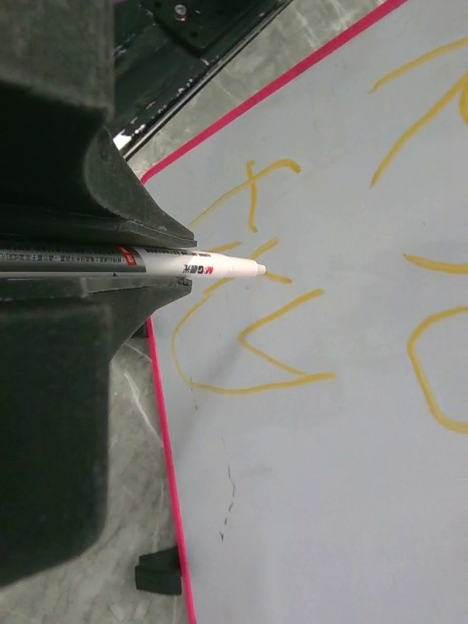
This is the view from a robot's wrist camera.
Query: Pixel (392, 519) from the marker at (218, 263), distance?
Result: Estimated: 13 centimeters.
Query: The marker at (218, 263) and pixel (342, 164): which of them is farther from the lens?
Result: My answer is pixel (342, 164).
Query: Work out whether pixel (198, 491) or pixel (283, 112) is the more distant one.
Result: Pixel (198, 491) is deeper.
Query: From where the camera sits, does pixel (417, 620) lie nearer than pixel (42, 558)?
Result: Nope.
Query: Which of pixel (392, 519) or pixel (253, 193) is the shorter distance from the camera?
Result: Pixel (392, 519) is the nearer one.
